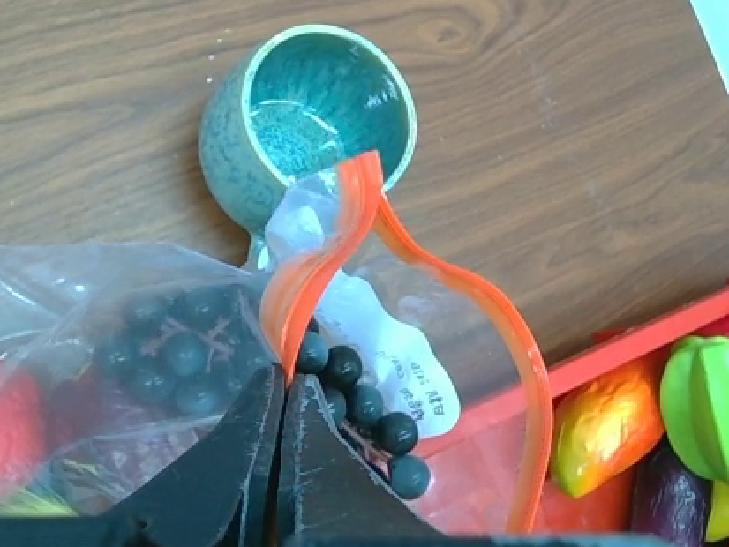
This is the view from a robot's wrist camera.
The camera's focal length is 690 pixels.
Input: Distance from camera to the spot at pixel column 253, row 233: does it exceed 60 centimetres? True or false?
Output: false
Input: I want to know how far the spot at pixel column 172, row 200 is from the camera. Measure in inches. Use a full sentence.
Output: From the lens, the spot at pixel column 172, row 200 is about 14.9 inches away.
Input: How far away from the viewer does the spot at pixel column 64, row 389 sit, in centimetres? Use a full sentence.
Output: The camera is separated from the spot at pixel column 64, row 389 by 29.1 centimetres.
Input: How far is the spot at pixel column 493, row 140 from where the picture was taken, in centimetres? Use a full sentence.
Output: The spot at pixel column 493, row 140 lies at roughly 48.1 centimetres from the camera.
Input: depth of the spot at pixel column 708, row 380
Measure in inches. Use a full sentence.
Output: The spot at pixel column 708, row 380 sits 15.7 inches from the camera.
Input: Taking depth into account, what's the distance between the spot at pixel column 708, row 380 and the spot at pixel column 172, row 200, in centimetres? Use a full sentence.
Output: A straight line from the spot at pixel column 708, row 380 to the spot at pixel column 172, row 200 would be 31.9 centimetres long.
